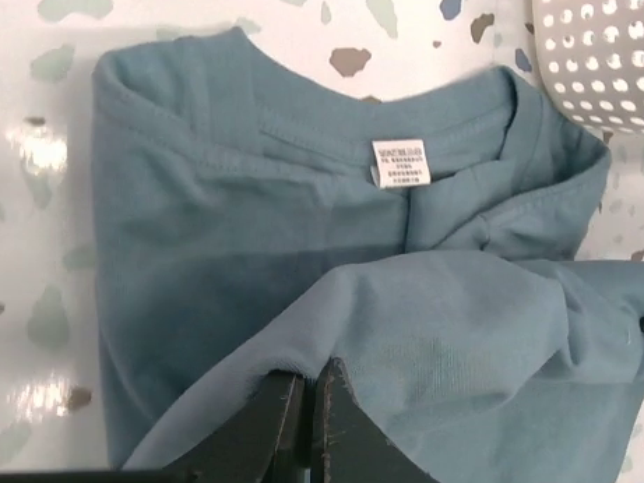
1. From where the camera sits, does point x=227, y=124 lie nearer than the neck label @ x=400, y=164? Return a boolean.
True
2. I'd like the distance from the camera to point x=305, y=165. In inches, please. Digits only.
8.7
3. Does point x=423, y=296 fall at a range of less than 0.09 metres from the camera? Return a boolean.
False
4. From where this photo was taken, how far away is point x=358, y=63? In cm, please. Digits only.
23.6
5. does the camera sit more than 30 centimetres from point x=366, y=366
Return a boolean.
False
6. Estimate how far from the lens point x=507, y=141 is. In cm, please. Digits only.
27.5
